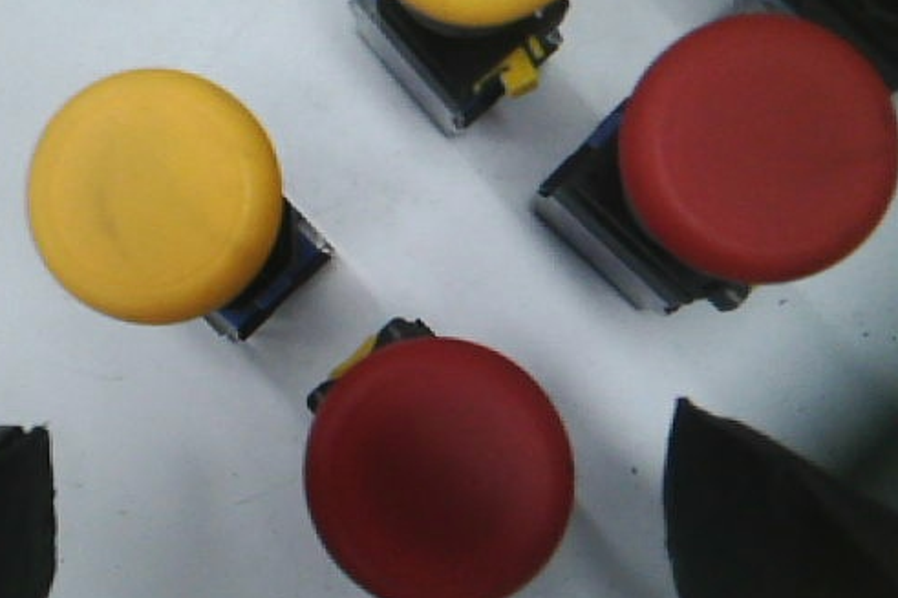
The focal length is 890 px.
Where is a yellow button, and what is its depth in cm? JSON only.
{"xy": [156, 191], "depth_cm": 13.1}
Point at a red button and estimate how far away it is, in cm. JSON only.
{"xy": [439, 452], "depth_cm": 12.7}
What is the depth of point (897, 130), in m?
0.127
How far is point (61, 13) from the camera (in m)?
0.211
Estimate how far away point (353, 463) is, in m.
0.127
